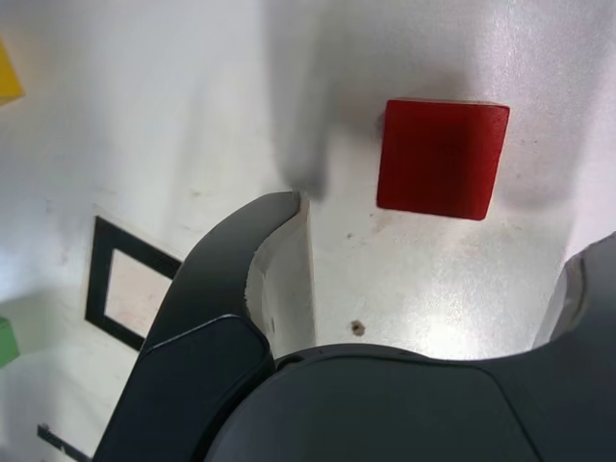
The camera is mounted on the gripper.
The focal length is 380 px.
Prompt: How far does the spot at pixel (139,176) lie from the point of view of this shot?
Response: 227mm

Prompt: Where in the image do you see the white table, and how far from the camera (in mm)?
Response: (173,116), 206mm

